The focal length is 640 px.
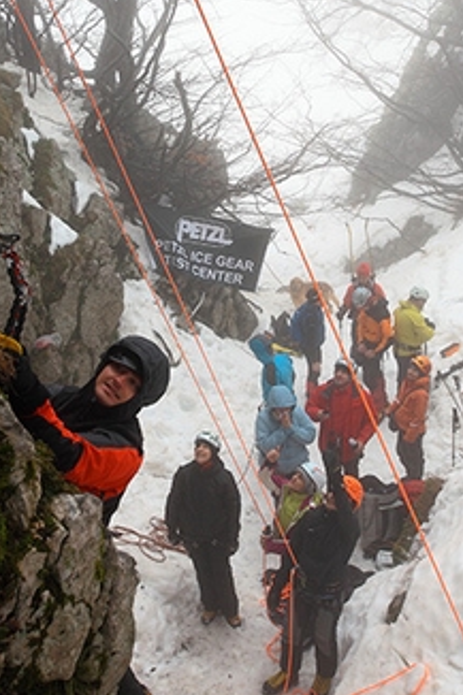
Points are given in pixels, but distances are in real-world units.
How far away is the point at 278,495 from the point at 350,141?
7722mm

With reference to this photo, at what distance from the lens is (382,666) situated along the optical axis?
198 inches

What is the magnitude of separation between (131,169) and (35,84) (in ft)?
8.09

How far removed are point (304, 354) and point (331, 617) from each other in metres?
5.08

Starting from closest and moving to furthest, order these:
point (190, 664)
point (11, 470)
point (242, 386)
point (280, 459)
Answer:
point (11, 470)
point (190, 664)
point (280, 459)
point (242, 386)

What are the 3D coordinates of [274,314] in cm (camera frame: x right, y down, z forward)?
(89, -74, 1353)

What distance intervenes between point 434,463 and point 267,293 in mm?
7390

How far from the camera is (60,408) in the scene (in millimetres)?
3053

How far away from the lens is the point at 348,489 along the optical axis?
5210 millimetres

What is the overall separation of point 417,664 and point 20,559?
11.2ft

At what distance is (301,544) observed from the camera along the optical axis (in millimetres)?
5221

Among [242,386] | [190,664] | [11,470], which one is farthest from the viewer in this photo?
[242,386]

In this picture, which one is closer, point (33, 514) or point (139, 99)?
point (33, 514)

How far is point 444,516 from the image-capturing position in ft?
20.3

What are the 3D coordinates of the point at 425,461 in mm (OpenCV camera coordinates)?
(2335, 1325, 8111)

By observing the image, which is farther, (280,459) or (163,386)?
(280,459)

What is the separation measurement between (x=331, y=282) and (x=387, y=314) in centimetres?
851

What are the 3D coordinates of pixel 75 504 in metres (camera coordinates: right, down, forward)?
(-0.64, 0.62, 2.73)

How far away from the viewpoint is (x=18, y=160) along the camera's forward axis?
7.12 meters

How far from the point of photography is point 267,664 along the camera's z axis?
552cm

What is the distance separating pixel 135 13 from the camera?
38.0 ft

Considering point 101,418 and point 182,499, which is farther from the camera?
point 182,499

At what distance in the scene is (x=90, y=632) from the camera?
2862mm
